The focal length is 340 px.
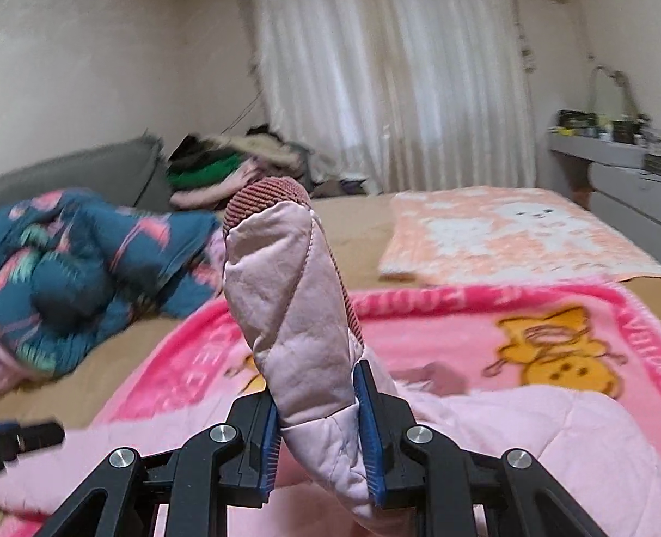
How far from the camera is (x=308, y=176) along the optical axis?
99.04 inches

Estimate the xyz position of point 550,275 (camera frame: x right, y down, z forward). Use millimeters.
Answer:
(466, 9, 596)

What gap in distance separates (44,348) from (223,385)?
47.7cm

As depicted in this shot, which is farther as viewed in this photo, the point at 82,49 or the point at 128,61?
the point at 128,61

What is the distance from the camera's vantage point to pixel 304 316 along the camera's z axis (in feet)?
0.320

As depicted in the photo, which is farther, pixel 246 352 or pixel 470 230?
pixel 470 230

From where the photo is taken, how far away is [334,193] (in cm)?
232.3

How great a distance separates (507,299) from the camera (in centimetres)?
50.0

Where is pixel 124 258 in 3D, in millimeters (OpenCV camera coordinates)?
(-478, -29, 674)

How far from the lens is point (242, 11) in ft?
7.258

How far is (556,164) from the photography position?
7.236 ft

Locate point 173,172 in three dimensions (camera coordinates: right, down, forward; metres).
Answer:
(-1.006, -0.635, 1.936)

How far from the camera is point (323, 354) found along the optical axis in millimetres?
95

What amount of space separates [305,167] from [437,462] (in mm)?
2548

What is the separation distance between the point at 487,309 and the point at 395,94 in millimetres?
2221

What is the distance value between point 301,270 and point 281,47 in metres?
2.796

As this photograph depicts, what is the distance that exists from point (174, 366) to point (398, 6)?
8.897ft

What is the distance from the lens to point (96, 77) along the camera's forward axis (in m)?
1.485

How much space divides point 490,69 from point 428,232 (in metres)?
1.988

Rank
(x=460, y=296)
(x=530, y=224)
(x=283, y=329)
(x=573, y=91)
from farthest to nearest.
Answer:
1. (x=573, y=91)
2. (x=530, y=224)
3. (x=460, y=296)
4. (x=283, y=329)

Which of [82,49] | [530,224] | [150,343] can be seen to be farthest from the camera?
[82,49]

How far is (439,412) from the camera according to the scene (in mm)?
142

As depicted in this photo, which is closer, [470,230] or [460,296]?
[460,296]
